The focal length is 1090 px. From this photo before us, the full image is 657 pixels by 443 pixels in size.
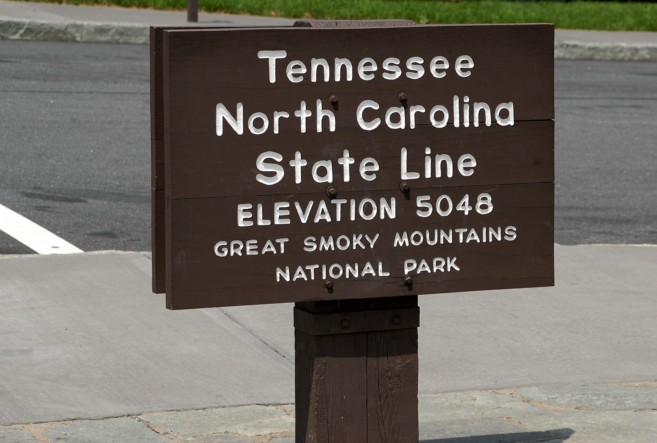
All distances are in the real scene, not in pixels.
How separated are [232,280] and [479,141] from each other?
85cm

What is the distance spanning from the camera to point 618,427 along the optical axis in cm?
420

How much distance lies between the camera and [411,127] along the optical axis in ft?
10.5

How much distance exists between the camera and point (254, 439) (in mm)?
4012

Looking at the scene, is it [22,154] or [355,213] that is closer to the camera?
[355,213]

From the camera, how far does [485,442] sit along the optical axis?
402 centimetres

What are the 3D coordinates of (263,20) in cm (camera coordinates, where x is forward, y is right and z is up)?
(1797, -107, 331)

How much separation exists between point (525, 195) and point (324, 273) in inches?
26.9

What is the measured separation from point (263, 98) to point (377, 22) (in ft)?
1.51

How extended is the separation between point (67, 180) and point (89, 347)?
12.7 ft

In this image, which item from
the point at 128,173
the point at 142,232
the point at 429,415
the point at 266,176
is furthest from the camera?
the point at 128,173

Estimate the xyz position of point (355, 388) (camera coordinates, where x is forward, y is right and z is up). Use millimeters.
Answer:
(3396, 85, -519)

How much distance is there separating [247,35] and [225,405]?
187 centimetres

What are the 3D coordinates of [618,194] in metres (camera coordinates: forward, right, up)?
(9.17, 2.44, 0.23)

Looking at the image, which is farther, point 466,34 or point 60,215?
point 60,215

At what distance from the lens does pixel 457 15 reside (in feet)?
62.2

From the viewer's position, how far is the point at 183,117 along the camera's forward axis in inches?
117

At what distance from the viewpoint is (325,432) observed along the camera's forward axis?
340 cm

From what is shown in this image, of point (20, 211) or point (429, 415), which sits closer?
point (429, 415)

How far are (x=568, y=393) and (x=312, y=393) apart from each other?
1.69 metres

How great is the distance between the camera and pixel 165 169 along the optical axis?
9.83 feet

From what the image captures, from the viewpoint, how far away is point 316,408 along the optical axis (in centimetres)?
337

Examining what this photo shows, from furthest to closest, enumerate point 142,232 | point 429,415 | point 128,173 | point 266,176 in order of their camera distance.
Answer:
point 128,173, point 142,232, point 429,415, point 266,176
